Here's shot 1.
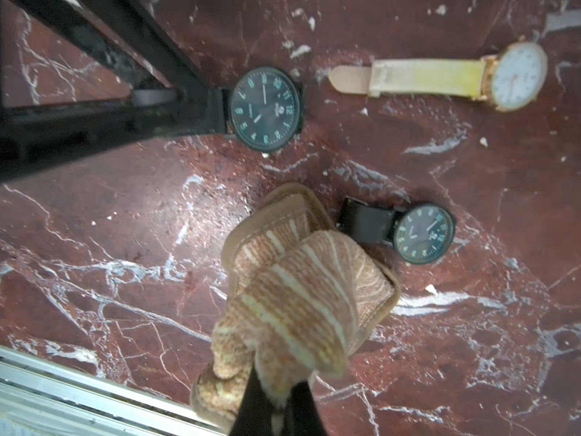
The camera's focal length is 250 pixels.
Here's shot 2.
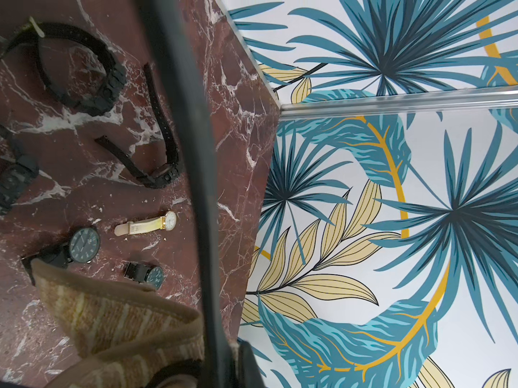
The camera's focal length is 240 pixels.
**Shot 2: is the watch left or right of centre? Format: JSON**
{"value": "left"}

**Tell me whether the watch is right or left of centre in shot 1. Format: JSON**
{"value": "right"}

